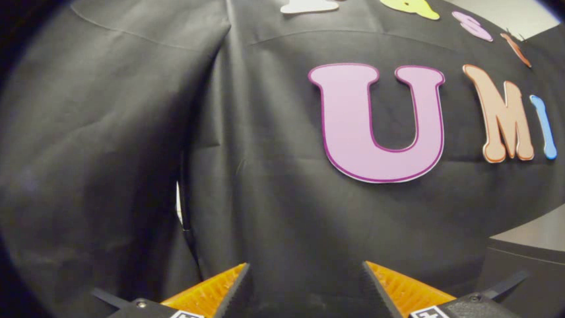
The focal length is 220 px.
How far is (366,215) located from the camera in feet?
1.171

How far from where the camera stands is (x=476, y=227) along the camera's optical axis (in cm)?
30.4

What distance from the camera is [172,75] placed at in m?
0.324

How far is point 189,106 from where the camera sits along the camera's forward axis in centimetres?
37.9

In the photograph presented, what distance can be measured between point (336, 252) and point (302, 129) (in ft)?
0.892

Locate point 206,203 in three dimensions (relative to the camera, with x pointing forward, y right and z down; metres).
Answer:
(0.373, -0.142, 0.090)

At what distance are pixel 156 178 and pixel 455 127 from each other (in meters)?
0.579

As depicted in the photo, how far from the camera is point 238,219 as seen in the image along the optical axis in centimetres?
38.2

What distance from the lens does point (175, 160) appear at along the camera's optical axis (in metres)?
0.362

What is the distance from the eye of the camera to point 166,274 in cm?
29.9

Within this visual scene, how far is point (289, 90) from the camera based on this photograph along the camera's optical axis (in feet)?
1.392

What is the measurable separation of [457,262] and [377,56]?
1.835 feet

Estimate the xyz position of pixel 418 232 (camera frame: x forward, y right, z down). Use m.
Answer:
(0.332, 0.259, 0.158)

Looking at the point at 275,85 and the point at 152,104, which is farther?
the point at 275,85

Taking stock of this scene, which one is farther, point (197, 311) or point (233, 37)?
point (233, 37)

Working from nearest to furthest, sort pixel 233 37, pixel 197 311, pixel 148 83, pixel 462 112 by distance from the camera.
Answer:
pixel 197 311
pixel 148 83
pixel 462 112
pixel 233 37

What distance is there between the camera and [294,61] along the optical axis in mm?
435

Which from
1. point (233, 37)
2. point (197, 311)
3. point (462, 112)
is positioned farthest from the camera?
point (233, 37)

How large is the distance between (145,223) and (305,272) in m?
0.306

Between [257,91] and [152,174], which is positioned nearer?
[152,174]

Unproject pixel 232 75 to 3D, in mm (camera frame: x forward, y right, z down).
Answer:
(434, -113, -208)

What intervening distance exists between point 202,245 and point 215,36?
1.730 feet

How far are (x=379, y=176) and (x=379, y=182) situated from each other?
0.014 metres
